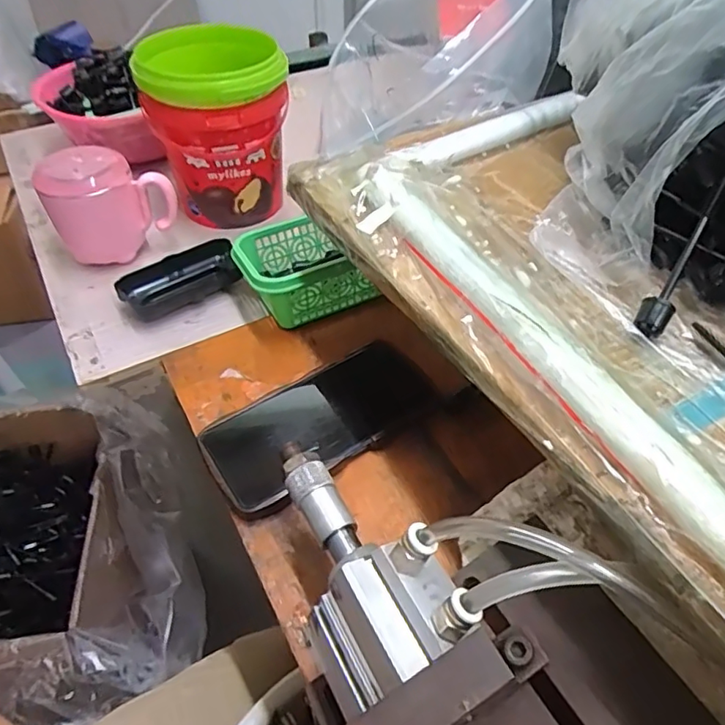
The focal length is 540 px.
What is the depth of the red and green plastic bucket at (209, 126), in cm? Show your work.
Opposite edges: (209, 23), (209, 228)
Real size ≈ 20.5 cm
Apparent size = 228 - 23 = 205 px
Distance = focal length * real size / apparent size = 540 * 20.5 / 205 = 54.0 cm
